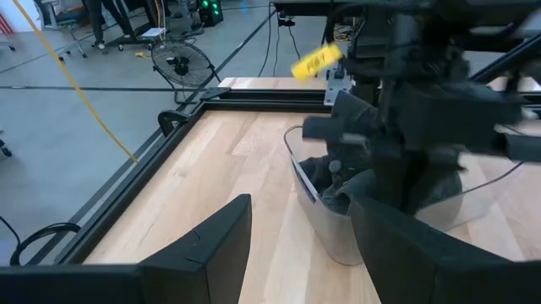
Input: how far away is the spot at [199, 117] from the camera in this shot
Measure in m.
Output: 0.632 meters
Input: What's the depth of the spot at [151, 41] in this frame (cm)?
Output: 423.1 centimeters
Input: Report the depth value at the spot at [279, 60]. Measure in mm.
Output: 3179 millimeters
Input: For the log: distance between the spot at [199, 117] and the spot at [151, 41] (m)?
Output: 4.325 meters
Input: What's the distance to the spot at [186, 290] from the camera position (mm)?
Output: 49 millimeters
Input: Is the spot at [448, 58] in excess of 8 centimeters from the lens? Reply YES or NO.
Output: YES
